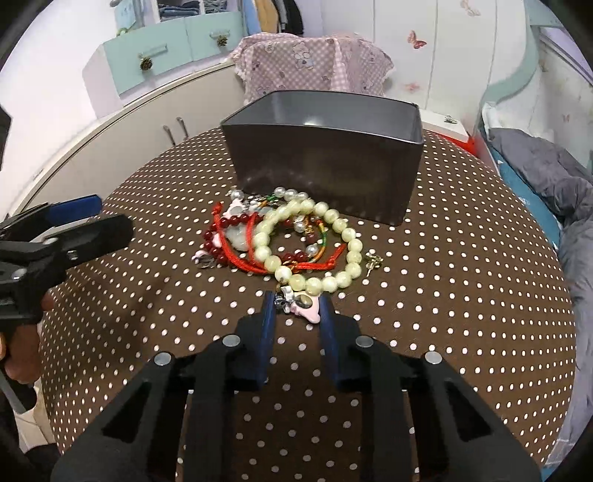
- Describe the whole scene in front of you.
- A pile of beaded and corded bracelets lies on a brown surface with white polka dots, in front of an open dark box. Black gripper jaws reach in from the bottom, and another black gripper held by a hand is at the left. Behind are pale cabinets with teal drawers, a pink patterned cloth, a white paneled wall with butterfly decorations, and grey bedding on the right.
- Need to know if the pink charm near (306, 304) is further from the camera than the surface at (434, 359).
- Yes
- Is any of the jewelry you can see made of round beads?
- Yes, some is beaded.
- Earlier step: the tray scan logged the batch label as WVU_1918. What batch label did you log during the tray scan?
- WVU_1918
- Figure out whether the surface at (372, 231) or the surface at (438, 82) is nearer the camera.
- The surface at (372, 231) is in front.
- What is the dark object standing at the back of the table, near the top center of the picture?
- An open rectangular box.
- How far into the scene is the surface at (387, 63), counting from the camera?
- Approximately 951 mm.
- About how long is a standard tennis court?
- A standard tennis court is about 23.8 meters (78 feet) long.
